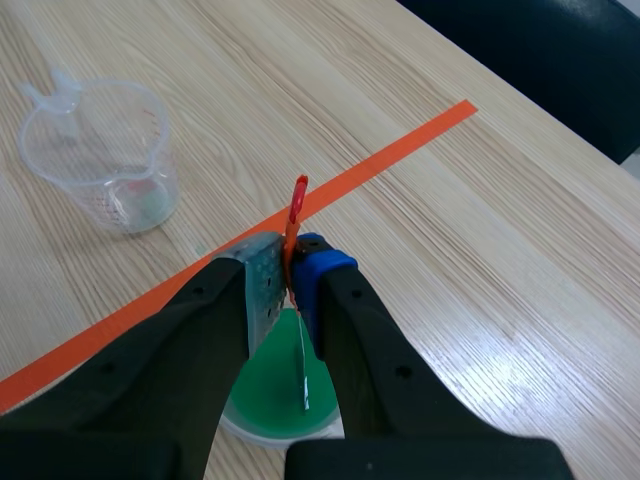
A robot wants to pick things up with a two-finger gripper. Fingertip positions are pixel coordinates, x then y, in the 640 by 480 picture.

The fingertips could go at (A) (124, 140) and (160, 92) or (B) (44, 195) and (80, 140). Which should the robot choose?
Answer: A

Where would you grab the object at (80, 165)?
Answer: [[55, 227], [97, 178]]

